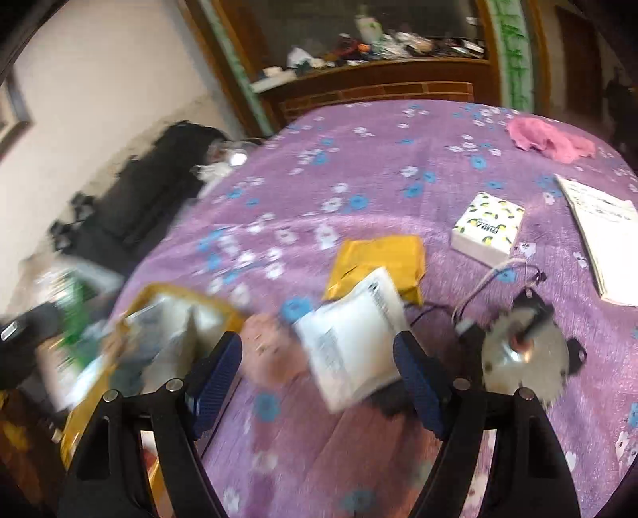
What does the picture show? A gripper reaches over a table with a purple floral cloth, holding packets, a booklet, a pink cloth and other small items in a cluttered room.
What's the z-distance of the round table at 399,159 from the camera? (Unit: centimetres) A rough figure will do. 31
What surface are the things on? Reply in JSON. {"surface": "table", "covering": "purple floral tablecloth"}
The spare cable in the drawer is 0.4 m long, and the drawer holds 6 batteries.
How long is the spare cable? 0.4 m
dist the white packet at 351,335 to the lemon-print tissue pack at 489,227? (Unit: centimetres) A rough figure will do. 14
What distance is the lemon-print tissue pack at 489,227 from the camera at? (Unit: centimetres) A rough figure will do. 16
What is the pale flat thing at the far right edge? A booklet or stack of paper
